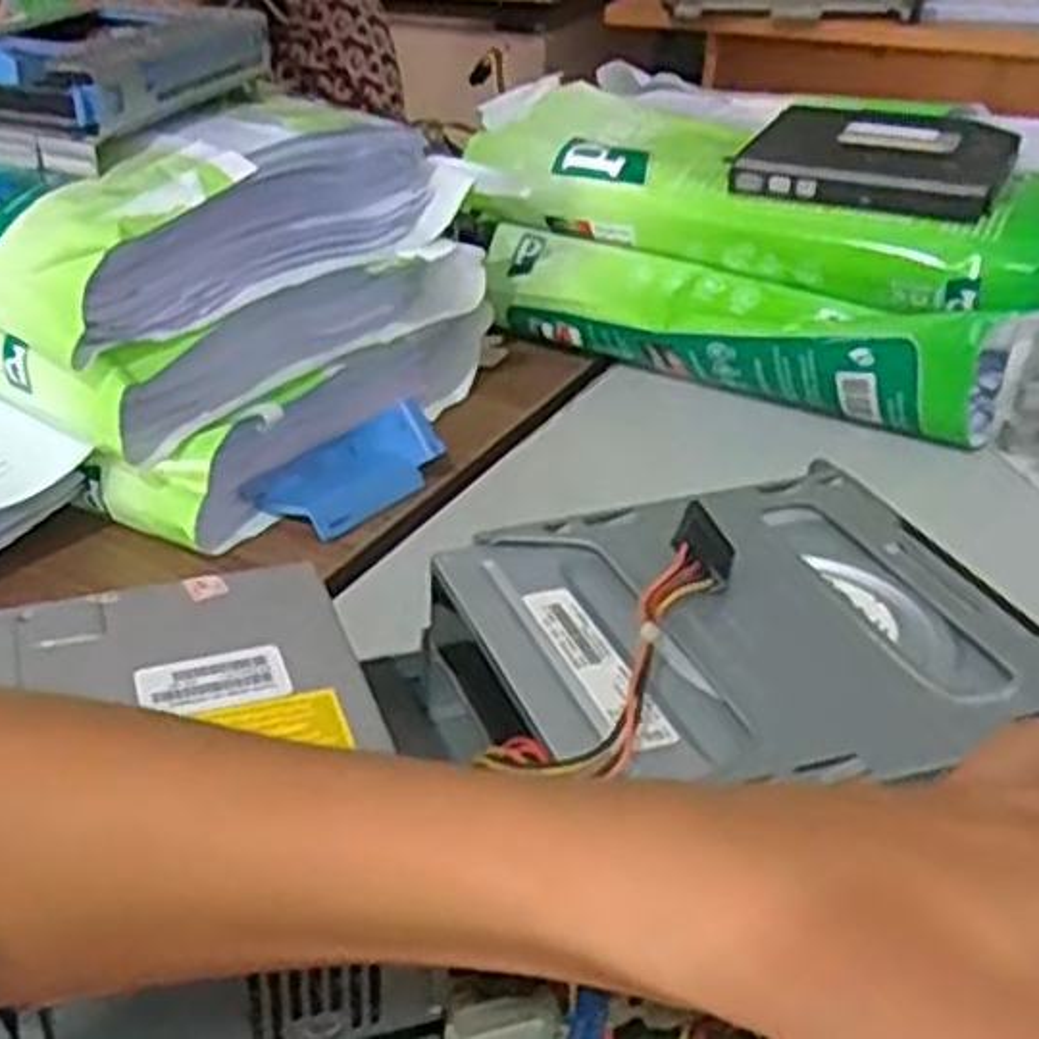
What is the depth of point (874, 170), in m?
0.711
